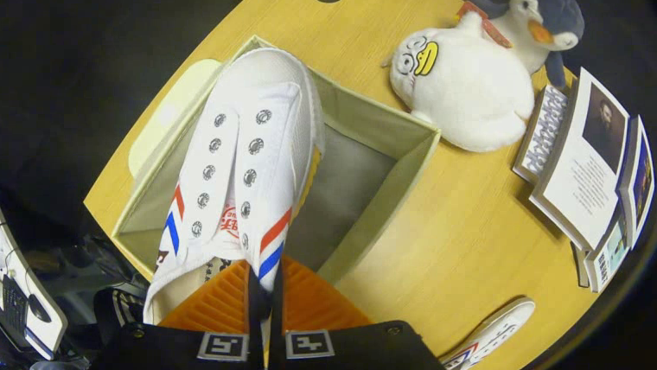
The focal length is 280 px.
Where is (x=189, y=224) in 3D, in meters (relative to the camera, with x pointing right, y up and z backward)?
(-0.073, -0.026, -0.138)

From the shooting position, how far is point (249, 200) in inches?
5.06

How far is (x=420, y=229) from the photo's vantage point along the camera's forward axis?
1.218 ft

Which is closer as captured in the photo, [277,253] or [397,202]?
[277,253]

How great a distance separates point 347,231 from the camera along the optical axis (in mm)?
370

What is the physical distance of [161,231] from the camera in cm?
30.3

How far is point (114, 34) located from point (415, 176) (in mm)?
826

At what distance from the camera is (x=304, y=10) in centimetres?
41.5

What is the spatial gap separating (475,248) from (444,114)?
0.220m

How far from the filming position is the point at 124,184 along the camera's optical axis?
0.396 m

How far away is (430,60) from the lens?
290 millimetres

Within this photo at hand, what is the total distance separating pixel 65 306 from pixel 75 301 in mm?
149

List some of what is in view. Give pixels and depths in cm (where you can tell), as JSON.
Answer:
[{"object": "framed card", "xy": [590, 170]}, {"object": "white canvas shoe", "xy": [241, 170]}, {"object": "white plush penguin", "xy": [478, 69], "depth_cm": 26.1}, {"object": "open beige storage box", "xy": [395, 170]}, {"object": "keyboard", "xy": [15, 297]}, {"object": "wooden table", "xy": [465, 239], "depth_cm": 36.6}]

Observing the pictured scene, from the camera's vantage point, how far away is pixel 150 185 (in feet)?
0.737

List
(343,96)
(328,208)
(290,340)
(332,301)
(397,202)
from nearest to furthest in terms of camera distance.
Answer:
(290,340) < (332,301) < (397,202) < (343,96) < (328,208)

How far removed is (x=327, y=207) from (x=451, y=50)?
0.272m

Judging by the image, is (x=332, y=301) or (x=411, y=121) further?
(x=411, y=121)

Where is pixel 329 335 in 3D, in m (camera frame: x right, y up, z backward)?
(0.003, -0.053, -0.076)
